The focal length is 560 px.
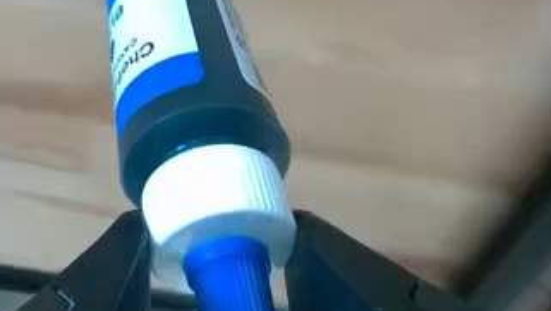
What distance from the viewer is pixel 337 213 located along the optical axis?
0.253m

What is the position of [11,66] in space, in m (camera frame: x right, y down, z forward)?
(-0.095, -0.032, 0.190)

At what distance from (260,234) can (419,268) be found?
20.0 cm

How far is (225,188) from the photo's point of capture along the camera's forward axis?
0.315ft

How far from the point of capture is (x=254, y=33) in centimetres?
19.3

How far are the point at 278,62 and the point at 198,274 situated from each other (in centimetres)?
12.1

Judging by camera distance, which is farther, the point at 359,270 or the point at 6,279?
the point at 6,279

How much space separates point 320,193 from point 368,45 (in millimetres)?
70

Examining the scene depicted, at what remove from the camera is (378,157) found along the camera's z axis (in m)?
0.234

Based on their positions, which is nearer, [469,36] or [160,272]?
[160,272]

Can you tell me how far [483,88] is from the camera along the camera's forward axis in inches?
8.57

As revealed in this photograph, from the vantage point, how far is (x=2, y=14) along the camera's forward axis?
0.580ft

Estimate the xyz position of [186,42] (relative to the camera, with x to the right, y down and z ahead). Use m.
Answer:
(-0.019, -0.024, 0.118)

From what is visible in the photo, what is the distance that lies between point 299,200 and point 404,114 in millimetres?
57

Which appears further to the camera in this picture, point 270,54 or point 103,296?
point 270,54

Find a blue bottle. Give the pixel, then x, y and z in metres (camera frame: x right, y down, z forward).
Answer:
(182, 64), at (-0.019, -0.019, 0.113)

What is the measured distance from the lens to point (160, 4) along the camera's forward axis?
128mm

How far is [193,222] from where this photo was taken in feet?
0.305
